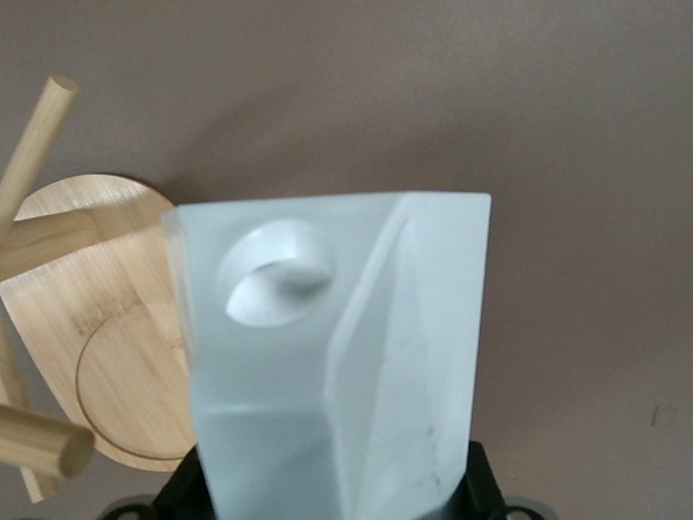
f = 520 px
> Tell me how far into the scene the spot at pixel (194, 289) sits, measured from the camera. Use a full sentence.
Looking through the camera, the spot at pixel (194, 289) is about 12.2 centimetres away.
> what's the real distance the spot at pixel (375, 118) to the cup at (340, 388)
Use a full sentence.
From the spot at pixel (375, 118) to the cup at (340, 388) it is 29.8 centimetres.
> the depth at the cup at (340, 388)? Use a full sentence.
In this image, the depth of the cup at (340, 388) is roughly 10.9 centimetres.
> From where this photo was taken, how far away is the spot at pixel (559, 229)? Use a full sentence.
Seen from the camera, the spot at pixel (559, 229) lies at a depth of 41.4 centimetres.
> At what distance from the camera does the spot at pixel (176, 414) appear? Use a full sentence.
Relative to the camera, the spot at pixel (176, 414) sits at a depth of 37.8 centimetres.
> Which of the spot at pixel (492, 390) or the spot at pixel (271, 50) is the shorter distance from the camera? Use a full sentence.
In the depth comparison of the spot at pixel (492, 390) and the spot at pixel (271, 50), the closer one is the spot at pixel (271, 50).
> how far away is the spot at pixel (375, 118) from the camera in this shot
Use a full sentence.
From where the picture was taken, the spot at pixel (375, 118) is about 37.7 centimetres away.
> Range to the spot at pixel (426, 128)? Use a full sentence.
From the lens, the spot at pixel (426, 128) is about 38.4 centimetres away.
